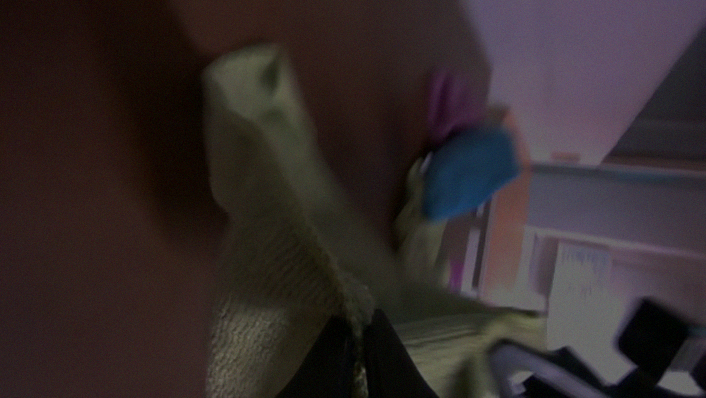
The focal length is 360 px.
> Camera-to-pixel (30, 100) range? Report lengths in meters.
0.143 meters
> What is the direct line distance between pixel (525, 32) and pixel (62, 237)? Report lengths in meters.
0.848 meters
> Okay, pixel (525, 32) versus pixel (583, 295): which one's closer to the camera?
Pixel (525, 32)
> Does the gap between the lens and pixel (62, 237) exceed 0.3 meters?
No
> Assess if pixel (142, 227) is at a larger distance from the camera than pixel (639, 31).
No
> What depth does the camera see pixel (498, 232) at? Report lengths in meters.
1.436 meters
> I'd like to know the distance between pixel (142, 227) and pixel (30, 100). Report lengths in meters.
0.074 meters
